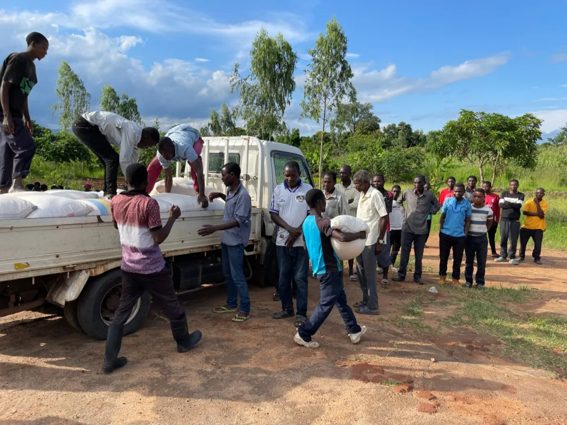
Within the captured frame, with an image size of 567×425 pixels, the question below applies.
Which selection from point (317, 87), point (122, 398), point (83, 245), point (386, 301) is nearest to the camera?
point (122, 398)

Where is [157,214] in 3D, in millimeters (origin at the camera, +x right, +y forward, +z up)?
(-1010, 3193, -20)

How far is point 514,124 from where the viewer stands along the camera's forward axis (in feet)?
43.8

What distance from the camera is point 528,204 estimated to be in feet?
28.6

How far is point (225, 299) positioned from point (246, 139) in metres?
2.24

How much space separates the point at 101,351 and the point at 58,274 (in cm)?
81

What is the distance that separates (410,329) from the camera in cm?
455

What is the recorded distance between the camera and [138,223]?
316 centimetres

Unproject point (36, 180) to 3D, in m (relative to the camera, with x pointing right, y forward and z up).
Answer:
(-12.65, 20.38, 1.66)

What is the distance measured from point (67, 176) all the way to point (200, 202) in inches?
833

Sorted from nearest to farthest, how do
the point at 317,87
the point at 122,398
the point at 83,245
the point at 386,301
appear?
the point at 122,398
the point at 83,245
the point at 386,301
the point at 317,87

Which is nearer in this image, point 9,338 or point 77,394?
point 77,394

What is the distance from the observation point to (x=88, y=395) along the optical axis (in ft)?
9.67

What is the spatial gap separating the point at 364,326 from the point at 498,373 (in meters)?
1.24

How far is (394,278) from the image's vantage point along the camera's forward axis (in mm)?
6777

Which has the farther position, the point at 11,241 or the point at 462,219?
the point at 462,219

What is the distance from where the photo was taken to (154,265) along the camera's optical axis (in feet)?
10.7

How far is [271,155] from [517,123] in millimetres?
11493

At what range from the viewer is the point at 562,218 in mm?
13016

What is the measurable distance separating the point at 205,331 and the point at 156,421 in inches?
62.4

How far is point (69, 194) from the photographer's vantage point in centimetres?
388

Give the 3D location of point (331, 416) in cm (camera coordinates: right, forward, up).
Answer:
(34, 277, -142)
